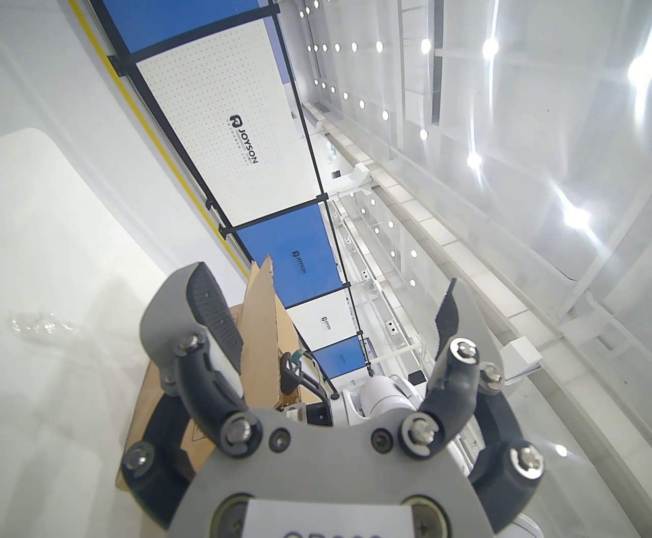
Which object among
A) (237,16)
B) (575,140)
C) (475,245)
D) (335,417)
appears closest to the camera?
(335,417)

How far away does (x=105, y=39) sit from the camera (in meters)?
1.433

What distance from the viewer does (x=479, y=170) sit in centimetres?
736.9

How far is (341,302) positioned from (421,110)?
7.954 metres

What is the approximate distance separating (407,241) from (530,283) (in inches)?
174.50

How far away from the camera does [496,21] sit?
16.078ft

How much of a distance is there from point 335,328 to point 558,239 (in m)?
6.383

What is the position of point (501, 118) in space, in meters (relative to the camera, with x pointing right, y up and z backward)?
(4.436, 3.947, -6.101)

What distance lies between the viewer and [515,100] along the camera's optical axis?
5565 mm

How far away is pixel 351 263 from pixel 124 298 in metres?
9.916

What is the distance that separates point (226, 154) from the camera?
2112 millimetres

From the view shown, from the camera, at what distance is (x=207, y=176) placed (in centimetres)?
220.2

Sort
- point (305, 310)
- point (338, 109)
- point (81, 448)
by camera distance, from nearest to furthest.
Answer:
1. point (81, 448)
2. point (305, 310)
3. point (338, 109)

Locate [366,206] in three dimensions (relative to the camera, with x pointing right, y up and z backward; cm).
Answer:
(161.4, 292.9, -1145.1)

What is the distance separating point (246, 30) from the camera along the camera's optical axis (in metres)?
1.580

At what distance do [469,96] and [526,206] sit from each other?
3.505 m

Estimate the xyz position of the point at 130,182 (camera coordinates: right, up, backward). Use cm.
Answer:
(-122.4, 52.5, -141.1)

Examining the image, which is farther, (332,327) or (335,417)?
(332,327)

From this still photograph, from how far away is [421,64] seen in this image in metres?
7.339

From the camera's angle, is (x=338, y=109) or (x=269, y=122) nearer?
(x=269, y=122)

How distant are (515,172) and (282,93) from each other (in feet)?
23.432

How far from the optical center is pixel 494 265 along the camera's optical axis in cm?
804.7

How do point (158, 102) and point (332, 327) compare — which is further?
point (332, 327)
